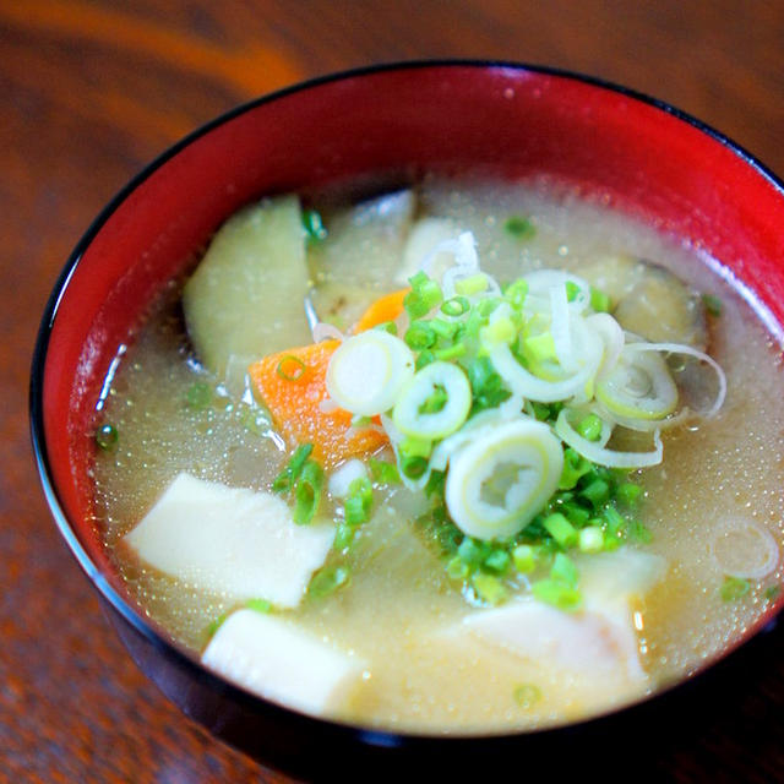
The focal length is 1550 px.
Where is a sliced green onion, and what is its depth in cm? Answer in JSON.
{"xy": [502, 478], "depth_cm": 21.2}
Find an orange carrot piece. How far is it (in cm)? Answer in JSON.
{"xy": [304, 401], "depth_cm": 23.2}
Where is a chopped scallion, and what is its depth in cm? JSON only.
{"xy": [308, 493], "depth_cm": 22.3}
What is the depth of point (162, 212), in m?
0.250
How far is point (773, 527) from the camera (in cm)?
22.2
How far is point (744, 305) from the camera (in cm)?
25.2
